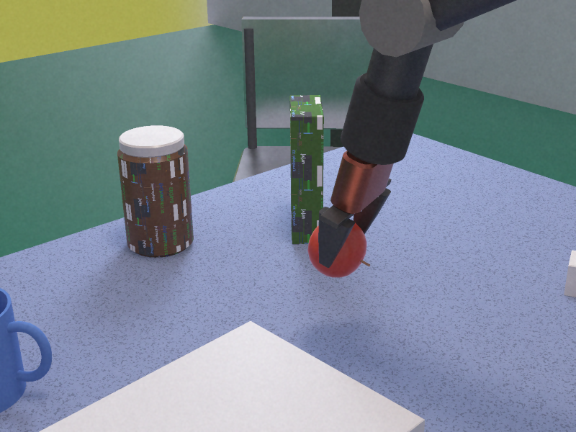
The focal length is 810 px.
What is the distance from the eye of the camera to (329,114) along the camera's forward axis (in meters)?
2.384

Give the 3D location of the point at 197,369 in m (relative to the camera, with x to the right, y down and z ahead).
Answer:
(-0.074, 0.126, 0.664)

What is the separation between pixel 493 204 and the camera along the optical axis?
1.183 meters

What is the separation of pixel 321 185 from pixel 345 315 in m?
0.196

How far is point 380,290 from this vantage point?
0.962 meters

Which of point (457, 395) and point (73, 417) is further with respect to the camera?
point (457, 395)

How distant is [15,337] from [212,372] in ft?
0.744

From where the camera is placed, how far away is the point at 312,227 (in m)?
1.062

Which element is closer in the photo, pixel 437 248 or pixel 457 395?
pixel 457 395

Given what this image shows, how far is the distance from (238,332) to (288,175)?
0.604 metres

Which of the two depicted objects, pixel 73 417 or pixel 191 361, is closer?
pixel 73 417

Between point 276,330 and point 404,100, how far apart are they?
321mm

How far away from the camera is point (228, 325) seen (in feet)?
2.941

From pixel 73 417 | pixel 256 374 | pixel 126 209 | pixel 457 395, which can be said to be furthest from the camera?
pixel 126 209

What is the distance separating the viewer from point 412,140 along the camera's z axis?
4.696 ft

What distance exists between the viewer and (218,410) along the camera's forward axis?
2.024 feet

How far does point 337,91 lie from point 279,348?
68.33 inches

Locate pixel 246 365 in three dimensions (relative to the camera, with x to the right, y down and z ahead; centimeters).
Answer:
(-3.4, 12.4, 66.8)

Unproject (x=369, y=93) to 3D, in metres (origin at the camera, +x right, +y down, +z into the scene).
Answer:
(0.069, -0.104, 0.685)

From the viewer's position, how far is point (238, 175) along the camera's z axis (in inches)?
88.36

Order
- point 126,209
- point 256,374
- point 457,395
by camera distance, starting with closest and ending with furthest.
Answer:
point 256,374, point 457,395, point 126,209

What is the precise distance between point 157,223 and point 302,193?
188 millimetres

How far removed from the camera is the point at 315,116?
0.998 meters
